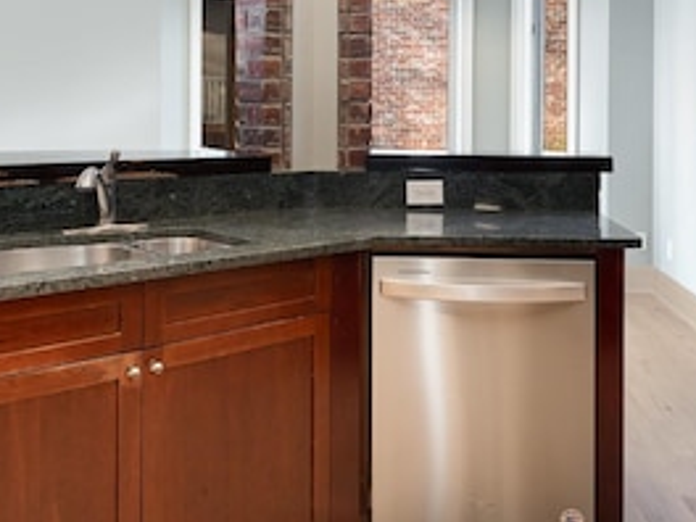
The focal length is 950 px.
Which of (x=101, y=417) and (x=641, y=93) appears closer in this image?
(x=101, y=417)

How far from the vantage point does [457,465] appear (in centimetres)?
267

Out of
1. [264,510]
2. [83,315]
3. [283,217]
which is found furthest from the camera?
[283,217]

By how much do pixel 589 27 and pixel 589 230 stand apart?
152 inches

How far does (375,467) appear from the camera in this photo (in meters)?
2.69

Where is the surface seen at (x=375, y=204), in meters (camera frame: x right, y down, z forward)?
(0.09, -0.20, 3.23)

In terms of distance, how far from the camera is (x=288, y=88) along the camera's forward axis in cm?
314

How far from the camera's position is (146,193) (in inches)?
110

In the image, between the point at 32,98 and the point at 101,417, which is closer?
the point at 101,417

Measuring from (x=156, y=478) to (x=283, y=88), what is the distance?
1.43m

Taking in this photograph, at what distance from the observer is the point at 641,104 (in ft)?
19.7

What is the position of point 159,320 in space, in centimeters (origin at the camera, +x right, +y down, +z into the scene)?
(-41, 13, 213)

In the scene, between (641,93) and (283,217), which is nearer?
(283,217)

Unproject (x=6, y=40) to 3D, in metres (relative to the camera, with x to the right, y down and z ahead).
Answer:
(-1.96, -1.27, 5.39)

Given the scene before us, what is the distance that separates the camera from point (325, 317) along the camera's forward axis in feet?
8.22

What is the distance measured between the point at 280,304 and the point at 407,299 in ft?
1.24

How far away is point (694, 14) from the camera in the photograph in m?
5.11

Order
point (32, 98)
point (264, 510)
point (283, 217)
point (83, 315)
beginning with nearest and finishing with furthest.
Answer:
point (83, 315), point (264, 510), point (283, 217), point (32, 98)

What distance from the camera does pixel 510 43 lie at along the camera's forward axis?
22.1 ft

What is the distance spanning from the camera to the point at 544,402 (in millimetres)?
2613

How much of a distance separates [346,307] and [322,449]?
0.37 m

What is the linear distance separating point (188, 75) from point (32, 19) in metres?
0.94

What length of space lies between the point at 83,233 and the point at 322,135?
97cm
